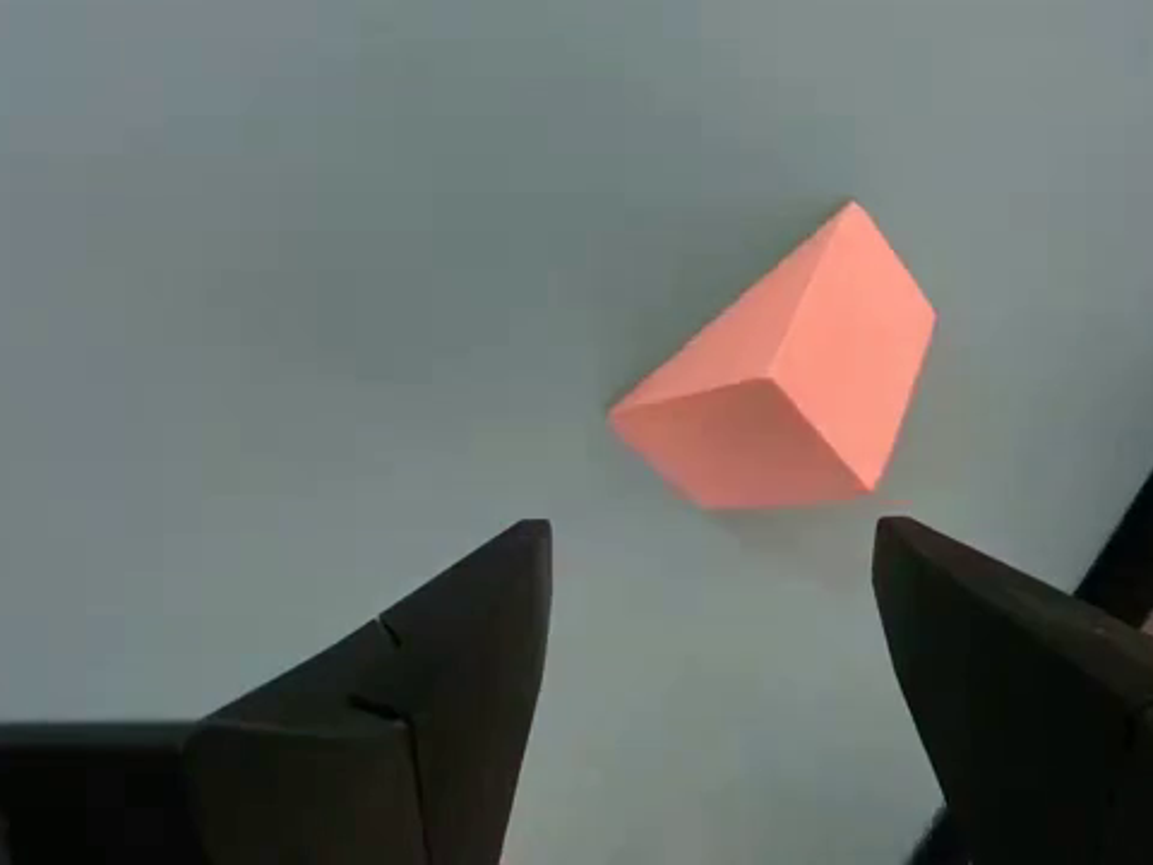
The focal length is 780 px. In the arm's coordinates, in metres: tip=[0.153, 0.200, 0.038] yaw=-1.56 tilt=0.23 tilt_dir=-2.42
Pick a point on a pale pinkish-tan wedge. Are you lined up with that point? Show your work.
Pale pinkish-tan wedge: at (784, 361)
Spot straight below the gripper: (686, 431)
Gap right in the picture ≈ 0.012 m
Gap up in the picture ≈ 0.019 m
Picture right, in the arm's axes = (cos(yaw), sin(yaw)) = (cos(-1.56), sin(-1.56)) = (0.011, -1.000)
Picture up, in the arm's axes = (-sin(yaw), cos(yaw)) = (1.000, 0.011)
Move = gap right × picture right + gap up × picture up = 0.012 × (0.011, -1.000) + 0.019 × (1.000, 0.011) = (0.019, -0.012) m
New position = tip + move = (0.153, 0.200) + (0.019, -0.012) = (0.172, 0.188) m
Distance to move = √(0.019² + (-0.012)²) = 0.022 m
Lined up (within 0.02 m)? 0.022 ≥ 0.02, so no
